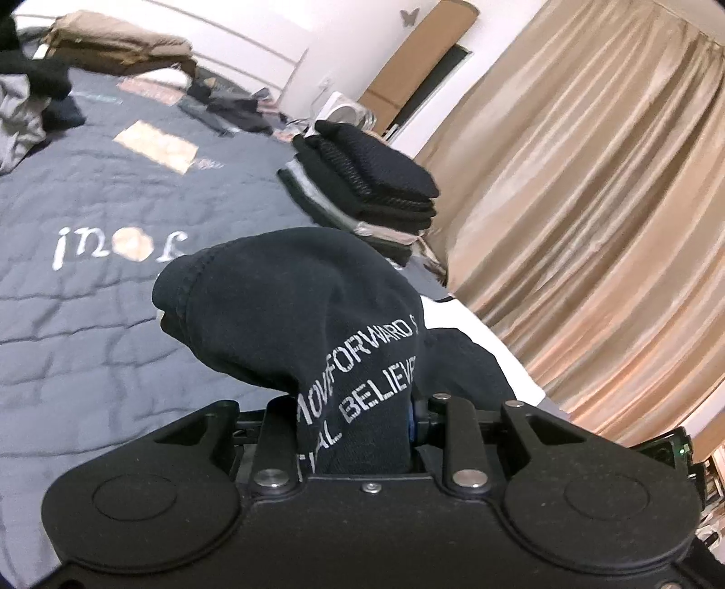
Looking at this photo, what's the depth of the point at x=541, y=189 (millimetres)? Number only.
1300
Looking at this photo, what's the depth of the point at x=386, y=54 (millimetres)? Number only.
1706
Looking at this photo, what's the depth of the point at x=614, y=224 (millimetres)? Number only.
1079
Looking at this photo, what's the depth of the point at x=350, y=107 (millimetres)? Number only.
1566
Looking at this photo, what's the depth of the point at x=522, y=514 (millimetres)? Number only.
47
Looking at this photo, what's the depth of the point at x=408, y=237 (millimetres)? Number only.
838
